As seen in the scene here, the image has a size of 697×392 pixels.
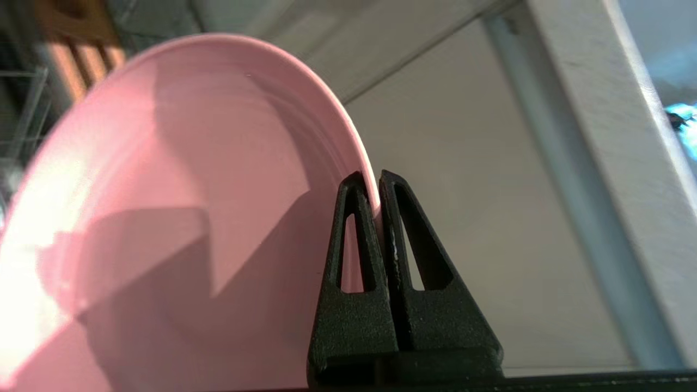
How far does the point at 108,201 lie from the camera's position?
0.185 m

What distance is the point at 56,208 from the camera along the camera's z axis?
176 mm

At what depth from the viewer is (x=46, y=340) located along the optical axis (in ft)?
0.542

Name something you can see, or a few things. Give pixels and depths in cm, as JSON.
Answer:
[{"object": "pink dish", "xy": [179, 207], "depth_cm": 18.6}]

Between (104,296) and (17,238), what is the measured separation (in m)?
0.047

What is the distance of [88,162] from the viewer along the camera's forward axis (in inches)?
7.06

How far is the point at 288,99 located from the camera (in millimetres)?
159

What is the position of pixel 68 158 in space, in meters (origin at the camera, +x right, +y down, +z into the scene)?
(-0.139, -0.021, 0.175)

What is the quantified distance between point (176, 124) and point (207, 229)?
5.6 cm

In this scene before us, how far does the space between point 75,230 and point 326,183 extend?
0.136 metres

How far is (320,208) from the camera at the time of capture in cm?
15.4

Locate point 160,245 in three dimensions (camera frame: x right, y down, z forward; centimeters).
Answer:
(-10.0, 2.4, 18.9)

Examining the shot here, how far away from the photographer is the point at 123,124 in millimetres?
179

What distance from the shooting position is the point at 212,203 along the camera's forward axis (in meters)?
0.180

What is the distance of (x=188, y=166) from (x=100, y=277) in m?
0.075
